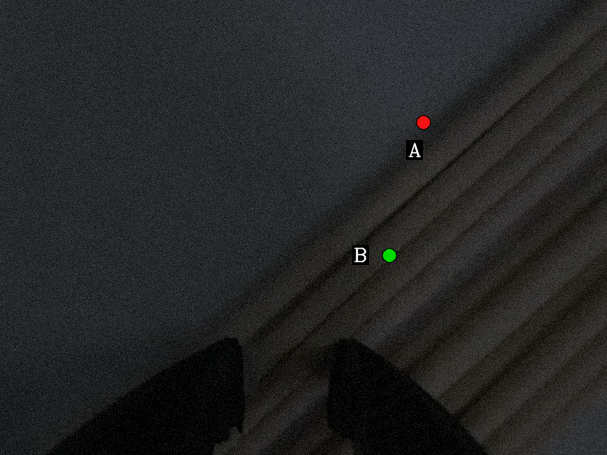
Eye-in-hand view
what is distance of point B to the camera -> Approx. 5.6 inches.
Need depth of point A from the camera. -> Approx. 5.5 inches.
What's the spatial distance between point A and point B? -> Approx. 1.2 inches.
